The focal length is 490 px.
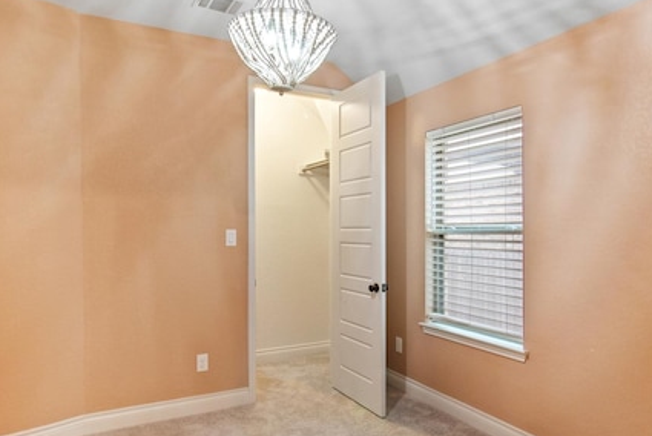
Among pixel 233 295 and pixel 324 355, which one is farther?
pixel 324 355

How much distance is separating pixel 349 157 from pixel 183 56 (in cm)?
128

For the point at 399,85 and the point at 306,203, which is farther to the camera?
the point at 306,203

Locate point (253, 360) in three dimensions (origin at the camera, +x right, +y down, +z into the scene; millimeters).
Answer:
(-503, 987, 3385)

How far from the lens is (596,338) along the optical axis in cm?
232

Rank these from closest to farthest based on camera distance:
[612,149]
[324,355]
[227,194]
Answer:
1. [612,149]
2. [227,194]
3. [324,355]

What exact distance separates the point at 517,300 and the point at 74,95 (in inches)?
110

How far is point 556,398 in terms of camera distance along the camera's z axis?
8.18 feet

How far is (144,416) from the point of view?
9.90 ft

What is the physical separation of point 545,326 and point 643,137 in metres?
1.02

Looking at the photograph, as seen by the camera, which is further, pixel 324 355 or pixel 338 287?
pixel 324 355

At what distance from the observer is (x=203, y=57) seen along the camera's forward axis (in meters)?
3.28

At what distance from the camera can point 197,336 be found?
3216 millimetres

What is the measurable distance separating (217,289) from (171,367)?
1.88 feet

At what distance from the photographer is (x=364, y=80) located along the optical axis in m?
3.32

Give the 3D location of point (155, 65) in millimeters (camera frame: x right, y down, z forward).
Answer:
(-1074, -957, 3128)

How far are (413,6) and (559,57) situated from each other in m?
0.82

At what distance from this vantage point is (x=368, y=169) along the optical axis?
10.6 feet

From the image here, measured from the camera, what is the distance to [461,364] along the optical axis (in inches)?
122

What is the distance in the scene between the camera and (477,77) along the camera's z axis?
119 inches

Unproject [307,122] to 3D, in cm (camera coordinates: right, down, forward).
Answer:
(-18, -89, 467)

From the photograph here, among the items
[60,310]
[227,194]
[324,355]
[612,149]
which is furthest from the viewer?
[324,355]

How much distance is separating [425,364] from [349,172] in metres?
1.44
